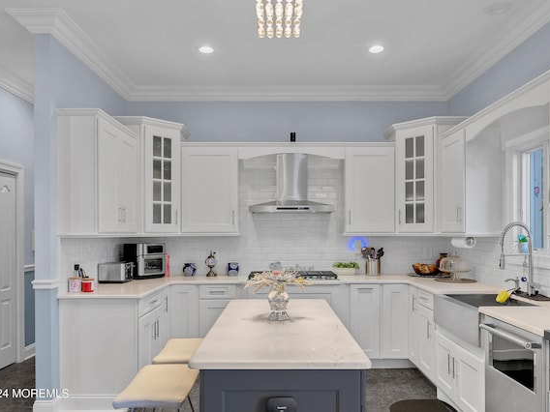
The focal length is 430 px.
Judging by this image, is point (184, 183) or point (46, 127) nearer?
point (46, 127)

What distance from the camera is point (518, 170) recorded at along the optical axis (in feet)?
12.4

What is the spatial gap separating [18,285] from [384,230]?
411cm

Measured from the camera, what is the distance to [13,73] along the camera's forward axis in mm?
4503

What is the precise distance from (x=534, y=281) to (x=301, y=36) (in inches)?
109

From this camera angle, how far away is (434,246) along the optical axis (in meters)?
5.02

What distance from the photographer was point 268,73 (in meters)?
4.58

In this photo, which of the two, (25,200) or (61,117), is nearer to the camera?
(61,117)

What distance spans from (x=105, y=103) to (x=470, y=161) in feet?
11.9

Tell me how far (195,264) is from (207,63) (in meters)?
2.28

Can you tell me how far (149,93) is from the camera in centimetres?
508

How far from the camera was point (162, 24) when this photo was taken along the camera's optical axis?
11.5ft

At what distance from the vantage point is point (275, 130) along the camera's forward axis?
5138 millimetres

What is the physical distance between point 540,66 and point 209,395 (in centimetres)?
326

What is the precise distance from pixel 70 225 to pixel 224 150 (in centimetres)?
190

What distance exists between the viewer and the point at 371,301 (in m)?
4.44

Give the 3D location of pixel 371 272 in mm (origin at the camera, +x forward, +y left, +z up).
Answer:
(4880, -1110, -764)

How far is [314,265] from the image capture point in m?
5.07

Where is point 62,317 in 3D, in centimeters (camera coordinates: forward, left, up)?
(343, 169, -89)

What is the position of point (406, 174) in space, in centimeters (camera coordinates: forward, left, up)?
(464, -144, 35)

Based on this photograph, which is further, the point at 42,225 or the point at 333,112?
the point at 333,112
